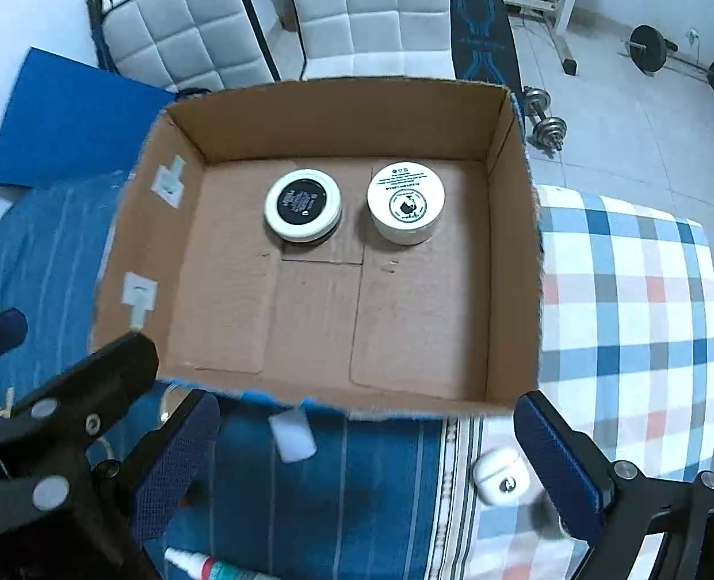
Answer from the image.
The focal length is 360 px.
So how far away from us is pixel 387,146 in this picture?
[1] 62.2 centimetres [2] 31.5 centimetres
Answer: [2]
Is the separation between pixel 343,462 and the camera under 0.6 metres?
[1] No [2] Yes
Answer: [2]
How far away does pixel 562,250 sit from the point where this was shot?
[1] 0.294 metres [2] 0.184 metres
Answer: [1]
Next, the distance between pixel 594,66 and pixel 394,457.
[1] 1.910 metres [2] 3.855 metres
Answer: [1]
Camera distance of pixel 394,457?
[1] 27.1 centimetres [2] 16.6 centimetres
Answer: [1]
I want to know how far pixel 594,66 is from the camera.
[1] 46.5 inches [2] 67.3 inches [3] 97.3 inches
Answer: [1]
